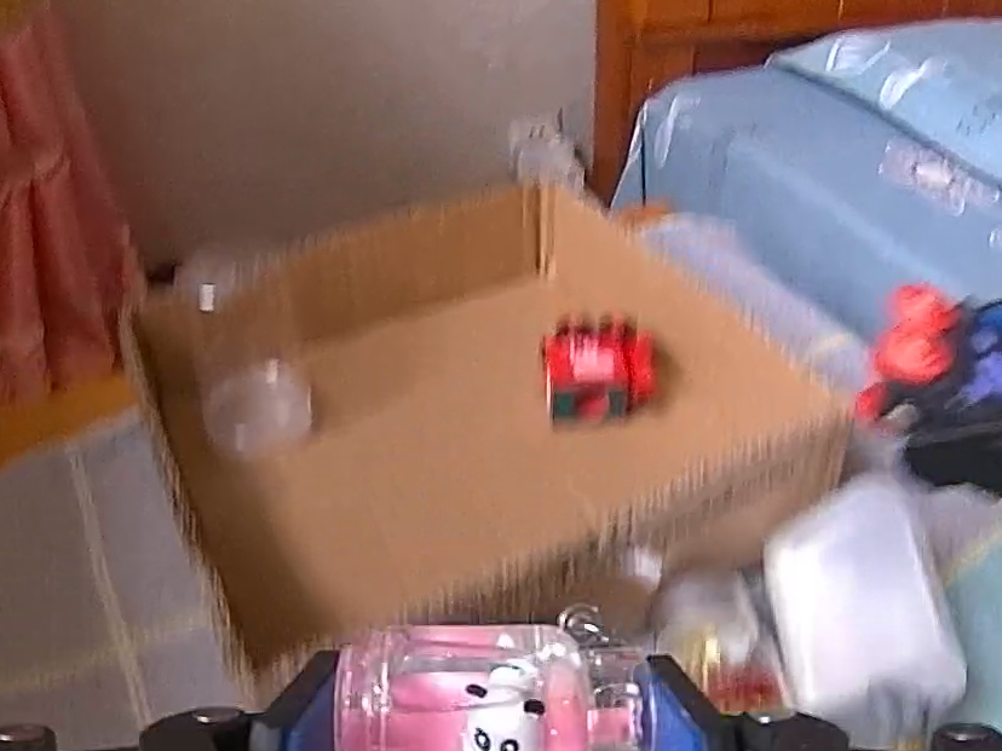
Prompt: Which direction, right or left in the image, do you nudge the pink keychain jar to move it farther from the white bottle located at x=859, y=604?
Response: Left

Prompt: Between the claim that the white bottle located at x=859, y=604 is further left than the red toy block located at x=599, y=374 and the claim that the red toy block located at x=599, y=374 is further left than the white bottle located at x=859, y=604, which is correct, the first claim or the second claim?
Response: The second claim

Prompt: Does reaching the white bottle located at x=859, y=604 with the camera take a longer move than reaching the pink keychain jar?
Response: Yes

